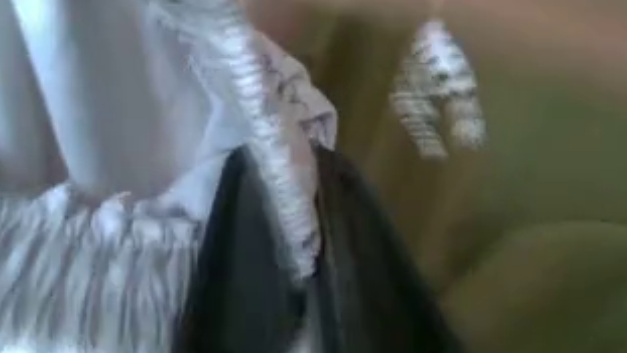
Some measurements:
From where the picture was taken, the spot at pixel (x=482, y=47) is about 14 in away.
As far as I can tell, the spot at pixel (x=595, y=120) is 11 in from the camera.
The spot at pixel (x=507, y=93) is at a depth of 13 in.
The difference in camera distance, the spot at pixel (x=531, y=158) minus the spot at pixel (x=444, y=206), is -3 in.
